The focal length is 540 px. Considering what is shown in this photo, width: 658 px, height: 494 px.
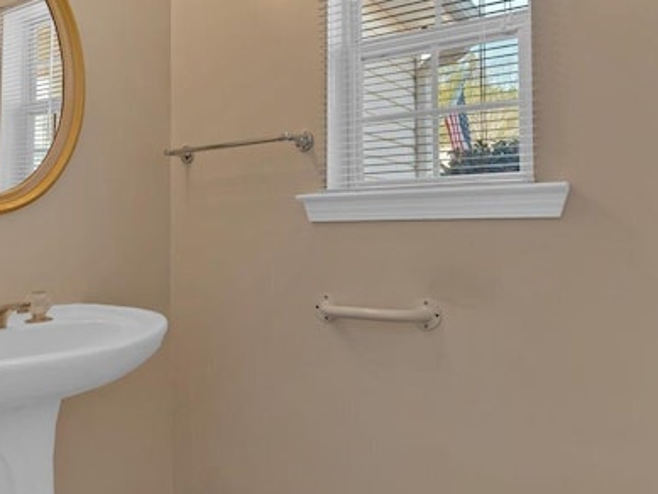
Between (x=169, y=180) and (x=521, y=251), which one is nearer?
(x=521, y=251)

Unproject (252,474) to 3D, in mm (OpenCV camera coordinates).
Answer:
(-242, 736, 1790)

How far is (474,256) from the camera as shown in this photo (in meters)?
1.36

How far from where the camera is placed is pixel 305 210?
5.37ft

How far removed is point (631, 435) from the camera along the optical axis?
3.89ft

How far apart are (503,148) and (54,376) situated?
1139 millimetres

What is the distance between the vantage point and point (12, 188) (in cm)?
154

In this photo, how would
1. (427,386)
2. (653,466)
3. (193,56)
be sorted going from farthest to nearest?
(193,56) → (427,386) → (653,466)

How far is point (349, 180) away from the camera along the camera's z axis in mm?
1594

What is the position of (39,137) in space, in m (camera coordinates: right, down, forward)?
(-0.83, -0.32, 1.60)

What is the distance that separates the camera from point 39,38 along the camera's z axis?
5.25ft

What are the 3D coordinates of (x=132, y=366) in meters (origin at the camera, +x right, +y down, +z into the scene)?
(-0.44, 0.27, 1.26)

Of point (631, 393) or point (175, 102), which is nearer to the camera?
point (631, 393)

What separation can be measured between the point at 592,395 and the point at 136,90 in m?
1.66

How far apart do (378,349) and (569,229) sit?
618mm

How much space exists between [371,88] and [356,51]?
124mm

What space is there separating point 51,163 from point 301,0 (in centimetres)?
88

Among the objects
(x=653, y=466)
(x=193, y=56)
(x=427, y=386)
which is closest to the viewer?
(x=653, y=466)

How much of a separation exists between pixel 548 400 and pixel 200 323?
1.16 metres

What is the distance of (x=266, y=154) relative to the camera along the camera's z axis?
5.66 feet

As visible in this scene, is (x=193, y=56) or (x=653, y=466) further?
(x=193, y=56)

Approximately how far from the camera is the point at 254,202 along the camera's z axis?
1759 mm

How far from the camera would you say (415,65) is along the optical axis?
4.96 ft
